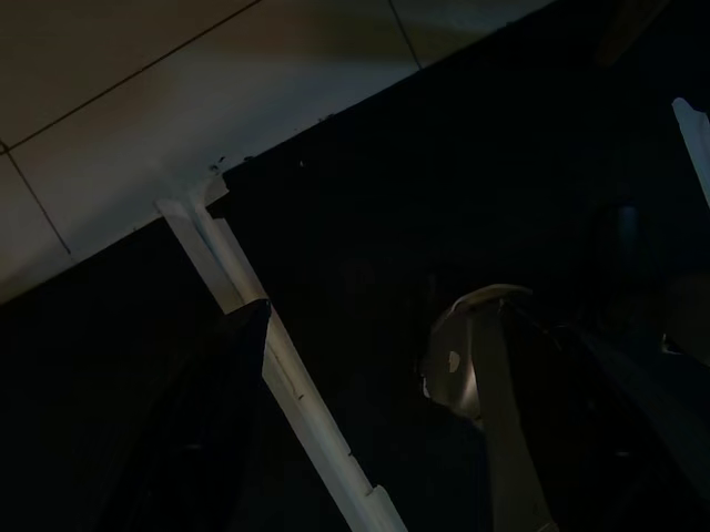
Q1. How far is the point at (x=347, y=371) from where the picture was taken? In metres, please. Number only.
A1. 0.628

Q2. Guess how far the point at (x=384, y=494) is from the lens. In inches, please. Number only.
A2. 25.1

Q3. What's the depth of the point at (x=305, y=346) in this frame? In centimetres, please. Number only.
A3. 62.3

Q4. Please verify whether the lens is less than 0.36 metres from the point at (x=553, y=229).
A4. nope

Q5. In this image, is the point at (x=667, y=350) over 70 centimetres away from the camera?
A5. nope

